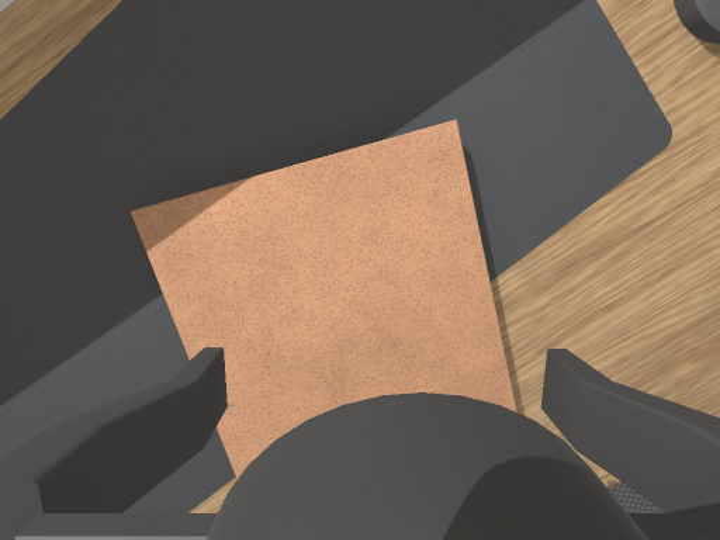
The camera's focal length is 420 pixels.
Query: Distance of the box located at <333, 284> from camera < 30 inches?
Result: yes
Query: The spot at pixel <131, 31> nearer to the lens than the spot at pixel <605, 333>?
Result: yes
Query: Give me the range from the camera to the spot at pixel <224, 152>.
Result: 12.9 inches
